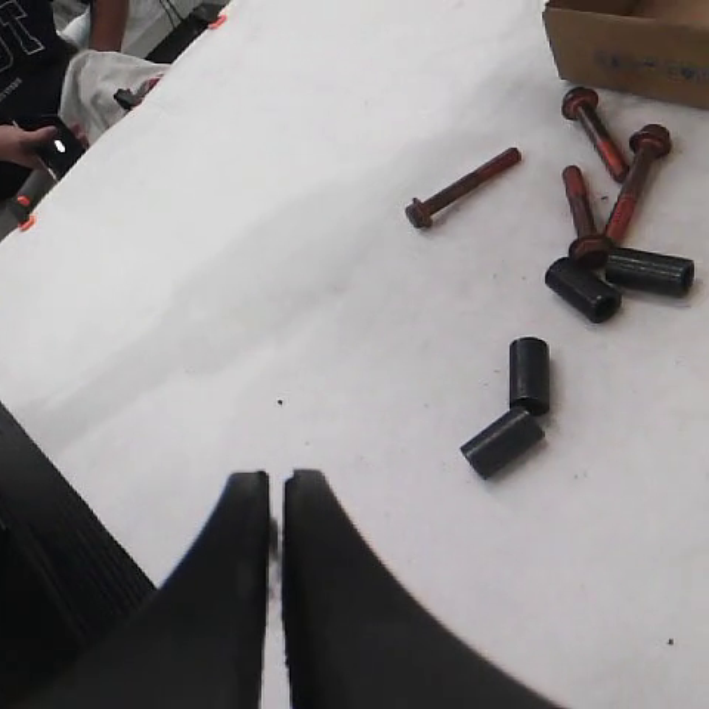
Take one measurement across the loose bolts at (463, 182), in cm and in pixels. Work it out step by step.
True size: about 7.3 cm
Endpoints: (409, 221), (513, 147)
Size in the image = sqrt((513 - 409)^2 + (221 - 147)^2) = 128 px
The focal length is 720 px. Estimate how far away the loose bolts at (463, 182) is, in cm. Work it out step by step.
Depth = focal length * true size / size in the image = 720 * 7.3 / 128 = 41.1 cm
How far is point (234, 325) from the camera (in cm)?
47.6
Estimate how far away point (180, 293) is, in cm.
52.6
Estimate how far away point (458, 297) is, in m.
0.395
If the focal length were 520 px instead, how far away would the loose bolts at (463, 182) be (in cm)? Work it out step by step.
Depth = focal length * true size / size in the image = 520 * 7.3 / 128 = 29.7 cm
